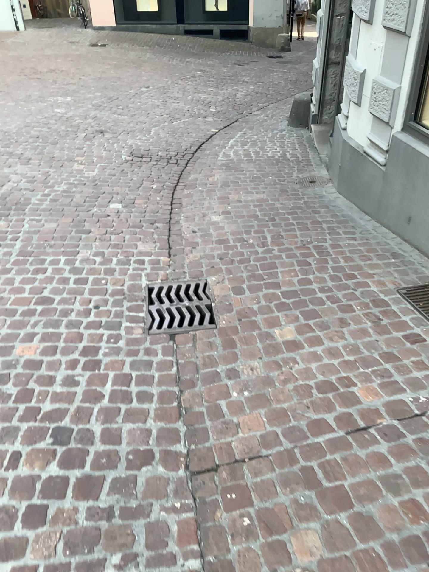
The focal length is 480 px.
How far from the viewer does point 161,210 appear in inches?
150

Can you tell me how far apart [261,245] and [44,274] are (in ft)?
4.60

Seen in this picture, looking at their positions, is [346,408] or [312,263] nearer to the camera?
[346,408]

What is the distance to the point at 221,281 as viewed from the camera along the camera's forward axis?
2.88 meters

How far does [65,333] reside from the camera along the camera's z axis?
242 cm

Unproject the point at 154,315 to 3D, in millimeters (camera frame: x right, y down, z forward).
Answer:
(-323, 191, 2602)

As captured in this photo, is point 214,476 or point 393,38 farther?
point 393,38

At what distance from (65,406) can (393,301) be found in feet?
5.69

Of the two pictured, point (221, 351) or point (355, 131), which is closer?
point (221, 351)

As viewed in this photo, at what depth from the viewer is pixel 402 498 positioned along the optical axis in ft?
5.17

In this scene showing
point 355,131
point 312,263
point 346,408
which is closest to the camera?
point 346,408

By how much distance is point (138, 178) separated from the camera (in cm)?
441

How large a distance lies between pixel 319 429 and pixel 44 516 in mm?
1019

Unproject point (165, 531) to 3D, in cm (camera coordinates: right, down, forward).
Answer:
(-15, 80, 152)

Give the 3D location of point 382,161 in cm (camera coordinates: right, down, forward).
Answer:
(115, -81, 327)

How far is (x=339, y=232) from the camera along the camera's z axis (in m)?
3.37

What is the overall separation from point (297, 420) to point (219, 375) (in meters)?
0.42

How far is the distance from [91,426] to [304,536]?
884 millimetres

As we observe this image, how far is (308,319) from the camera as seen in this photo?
98.0 inches

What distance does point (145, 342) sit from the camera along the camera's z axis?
239cm

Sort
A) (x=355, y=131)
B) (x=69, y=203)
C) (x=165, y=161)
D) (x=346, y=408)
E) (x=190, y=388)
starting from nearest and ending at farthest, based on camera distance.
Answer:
(x=346, y=408)
(x=190, y=388)
(x=355, y=131)
(x=69, y=203)
(x=165, y=161)

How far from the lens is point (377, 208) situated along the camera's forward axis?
134 inches

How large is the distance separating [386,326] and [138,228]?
1912mm
